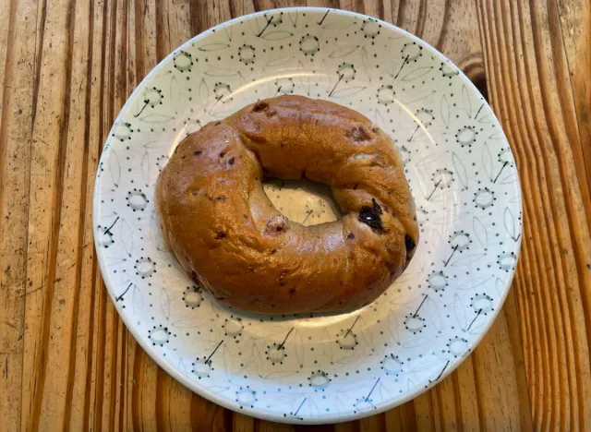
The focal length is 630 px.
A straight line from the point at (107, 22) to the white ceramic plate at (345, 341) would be 7.8 inches long.
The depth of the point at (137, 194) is 11.3 inches.
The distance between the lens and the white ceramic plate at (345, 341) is 11.1 inches.
